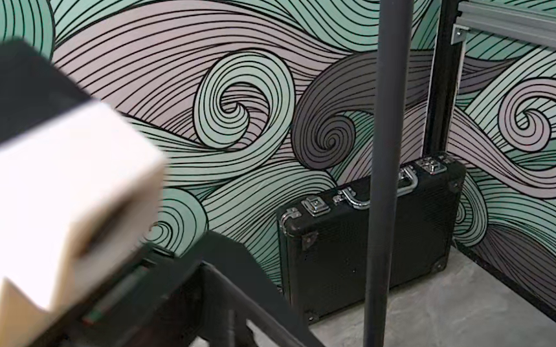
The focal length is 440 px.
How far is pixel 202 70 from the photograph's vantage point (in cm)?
61.5

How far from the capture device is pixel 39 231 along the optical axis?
78 mm

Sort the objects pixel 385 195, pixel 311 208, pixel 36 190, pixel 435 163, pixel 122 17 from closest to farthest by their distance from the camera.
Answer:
1. pixel 36 190
2. pixel 385 195
3. pixel 122 17
4. pixel 311 208
5. pixel 435 163

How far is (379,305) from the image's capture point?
448mm

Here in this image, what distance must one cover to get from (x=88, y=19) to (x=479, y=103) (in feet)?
2.092

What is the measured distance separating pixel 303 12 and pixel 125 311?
0.587 m

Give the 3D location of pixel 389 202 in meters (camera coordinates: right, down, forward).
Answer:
(0.094, 0.025, 0.387)

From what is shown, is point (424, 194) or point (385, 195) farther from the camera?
point (424, 194)

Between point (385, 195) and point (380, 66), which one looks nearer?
point (380, 66)

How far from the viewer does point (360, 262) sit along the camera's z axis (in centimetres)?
70.7

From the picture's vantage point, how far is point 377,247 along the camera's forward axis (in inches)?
16.24

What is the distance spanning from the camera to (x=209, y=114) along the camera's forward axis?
2.125 ft

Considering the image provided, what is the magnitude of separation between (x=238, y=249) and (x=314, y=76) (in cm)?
57.6

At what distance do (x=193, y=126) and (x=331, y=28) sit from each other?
0.247m

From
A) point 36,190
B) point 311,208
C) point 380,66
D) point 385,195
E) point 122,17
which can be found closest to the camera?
point 36,190

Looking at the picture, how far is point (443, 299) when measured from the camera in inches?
30.58

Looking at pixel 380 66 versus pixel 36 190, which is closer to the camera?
pixel 36 190

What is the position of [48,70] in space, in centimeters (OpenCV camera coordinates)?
(-4.8, -2.0, 8.8)

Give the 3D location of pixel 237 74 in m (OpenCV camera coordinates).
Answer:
(-0.062, -0.129, 0.645)

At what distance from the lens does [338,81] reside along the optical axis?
0.743m

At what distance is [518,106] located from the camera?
0.750 m

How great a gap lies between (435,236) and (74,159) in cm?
74.8

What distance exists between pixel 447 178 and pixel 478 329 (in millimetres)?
237
